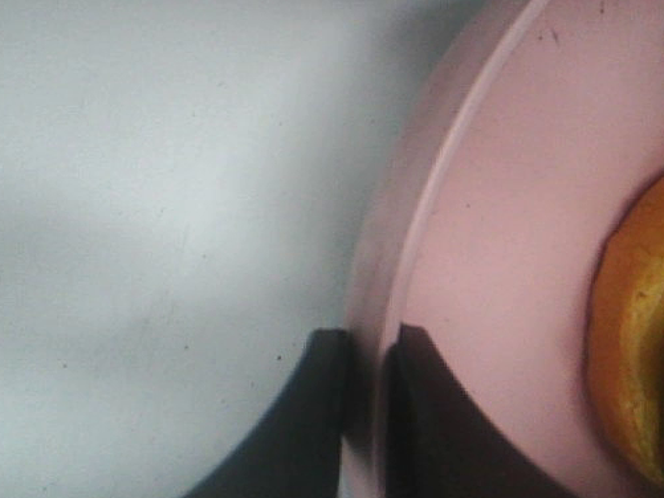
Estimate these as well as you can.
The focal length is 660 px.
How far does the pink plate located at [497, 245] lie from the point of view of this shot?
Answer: The camera is 163mm from the pink plate located at [497, 245].
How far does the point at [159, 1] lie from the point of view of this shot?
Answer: The camera is 173mm from the point at [159, 1].
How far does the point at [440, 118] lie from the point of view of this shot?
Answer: The camera is 106mm from the point at [440, 118].
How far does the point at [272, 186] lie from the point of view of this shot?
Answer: The camera is 202mm from the point at [272, 186].
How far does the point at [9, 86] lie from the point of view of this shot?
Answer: The camera is 162mm from the point at [9, 86].
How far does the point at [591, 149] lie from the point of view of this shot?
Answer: The camera is 169mm from the point at [591, 149].
